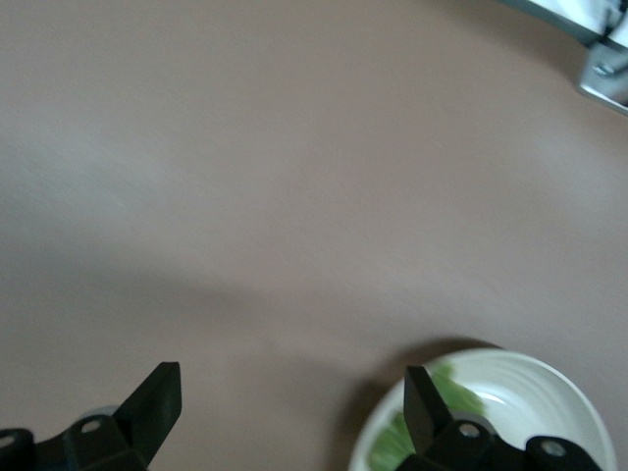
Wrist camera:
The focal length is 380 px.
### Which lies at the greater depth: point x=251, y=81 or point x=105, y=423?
Point x=251, y=81

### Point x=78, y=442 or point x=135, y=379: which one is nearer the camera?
Point x=78, y=442

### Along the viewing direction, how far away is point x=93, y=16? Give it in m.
Approx. 0.263 meters

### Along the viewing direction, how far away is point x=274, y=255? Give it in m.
Approx. 0.272 meters

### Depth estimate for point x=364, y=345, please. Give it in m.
Approx. 0.277 meters

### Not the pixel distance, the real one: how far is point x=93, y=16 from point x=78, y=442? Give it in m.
Approx. 0.281 meters

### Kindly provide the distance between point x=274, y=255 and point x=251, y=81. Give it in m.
Approx. 0.126 meters

